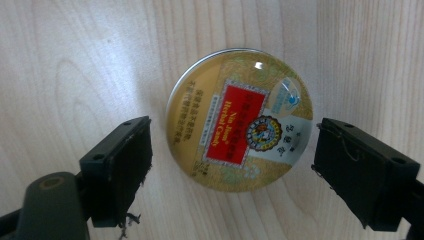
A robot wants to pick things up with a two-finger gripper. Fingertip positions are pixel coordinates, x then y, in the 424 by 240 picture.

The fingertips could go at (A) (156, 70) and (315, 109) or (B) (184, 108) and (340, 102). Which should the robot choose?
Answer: A

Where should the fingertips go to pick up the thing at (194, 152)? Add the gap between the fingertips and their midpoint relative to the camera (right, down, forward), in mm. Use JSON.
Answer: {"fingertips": [[165, 161], [303, 73]], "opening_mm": 90, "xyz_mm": [12, 0, 120]}

